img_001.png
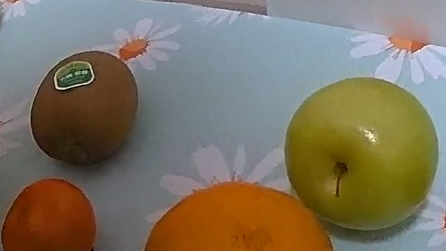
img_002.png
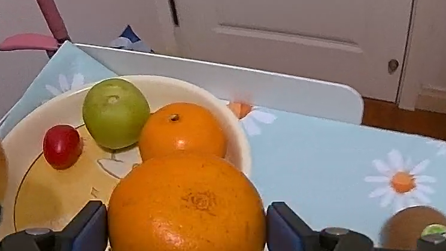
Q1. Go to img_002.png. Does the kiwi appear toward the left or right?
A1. right

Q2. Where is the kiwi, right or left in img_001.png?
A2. left

